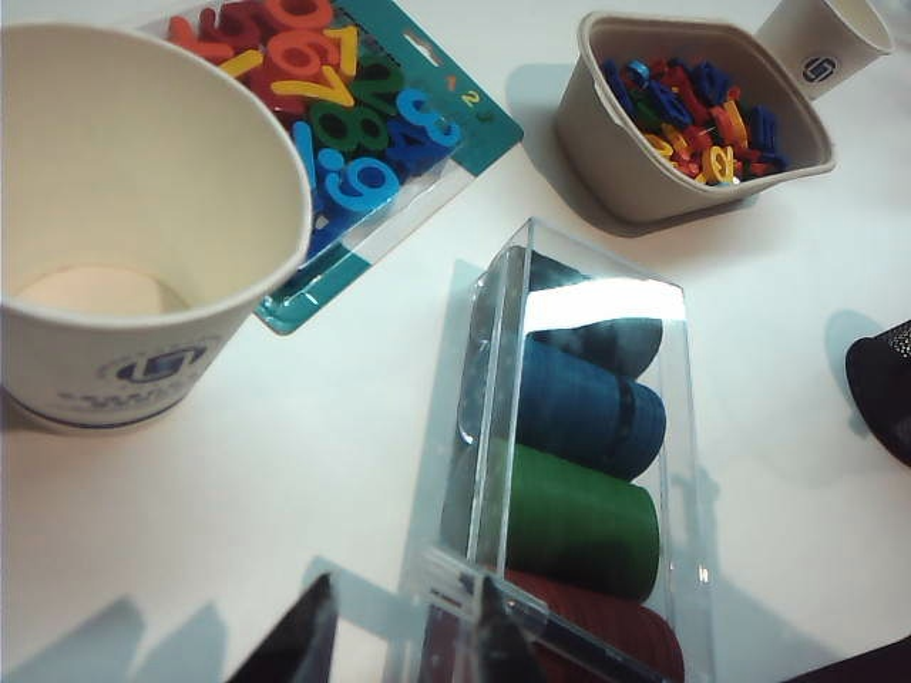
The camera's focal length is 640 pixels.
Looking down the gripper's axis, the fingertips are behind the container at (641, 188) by 23.9 cm.
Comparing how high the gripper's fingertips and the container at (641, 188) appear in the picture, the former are lower.
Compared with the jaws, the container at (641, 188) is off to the right.
